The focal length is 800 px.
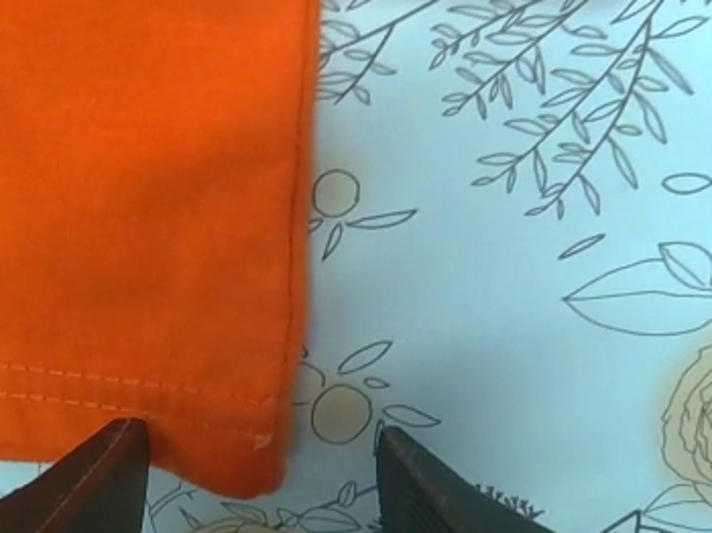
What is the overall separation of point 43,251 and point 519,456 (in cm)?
9.6

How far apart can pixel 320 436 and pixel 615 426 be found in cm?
5.4

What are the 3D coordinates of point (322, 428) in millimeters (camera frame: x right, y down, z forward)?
(-6, 31, 151)

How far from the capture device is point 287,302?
0.141 meters

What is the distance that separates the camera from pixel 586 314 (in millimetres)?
144

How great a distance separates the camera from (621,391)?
0.147 metres

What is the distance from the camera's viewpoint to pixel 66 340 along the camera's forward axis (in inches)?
5.69

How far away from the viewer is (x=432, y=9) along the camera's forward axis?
131 millimetres

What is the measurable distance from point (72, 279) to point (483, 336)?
2.95 inches

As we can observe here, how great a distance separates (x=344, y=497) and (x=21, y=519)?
78 millimetres

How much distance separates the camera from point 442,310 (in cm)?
14.4

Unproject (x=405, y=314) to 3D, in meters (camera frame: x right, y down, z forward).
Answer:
(0.009, 0.009, 0.145)

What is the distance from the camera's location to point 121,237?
0.457 ft

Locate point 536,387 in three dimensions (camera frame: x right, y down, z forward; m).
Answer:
(0.032, 0.022, 0.147)

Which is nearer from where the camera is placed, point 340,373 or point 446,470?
point 446,470

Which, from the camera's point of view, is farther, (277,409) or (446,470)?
(277,409)

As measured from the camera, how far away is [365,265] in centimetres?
14.2

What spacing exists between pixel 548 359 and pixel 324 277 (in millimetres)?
42

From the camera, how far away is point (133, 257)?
5.51 inches
